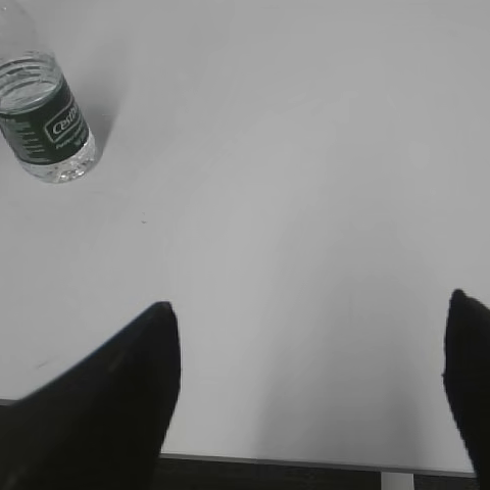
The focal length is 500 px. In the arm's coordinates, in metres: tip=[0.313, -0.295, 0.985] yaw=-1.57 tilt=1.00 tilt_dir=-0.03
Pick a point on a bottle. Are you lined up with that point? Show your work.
Bottle: pixel (34, 107)
Spot straight below the gripper: (290, 462)
Gap right in the picture ~ -0.178 m
Gap up in the picture ~ 0.214 m
Picture right, in the arm's axes = (cos(yaw), sin(yaw)) = (cos(-1.57), sin(-1.57)) = (0.001, -1.000)
Picture up, in the arm's axes = (-sin(yaw), cos(yaw)) = (1.000, 0.001)
Move = gap right * picture right + gap up * picture up = -0.178 * (0.001, -1.000) + 0.214 * (1.000, 0.001) = (0.214, 0.178) m
New position = tip + move = (0.313, -0.295) + (0.214, 0.178) = (0.527, -0.117) m
Length of the move = sqrt(0.214**2 + 0.178**2) = 0.278 m
Lined up (within 0.02 m)? 0.278 >= 0.02, so no
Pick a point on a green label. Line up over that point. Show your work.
Green label: pixel (45, 135)
Spot straight below the gripper: (290, 462)
Gap right in the picture ~ -0.179 m
Gap up in the picture ~ 0.211 m
Picture right, in the arm's axes = (cos(yaw), sin(yaw)) = (cos(-1.57), sin(-1.57)) = (0.001, -1.000)
Picture up, in the arm's axes = (-sin(yaw), cos(yaw)) = (1.000, 0.001)
Move = gap right * picture right + gap up * picture up = -0.179 * (0.001, -1.000) + 0.211 * (1.000, 0.001) = (0.211, 0.179) m
New position = tip + move = (0.313, -0.295) + (0.211, 0.179) = (0.524, -0.116) m
Length of the move = sqrt(0.211**2 + 0.179**2) = 0.277 m
Lined up before moving (within 0.02 m)? 0.277 >= 0.02, so no
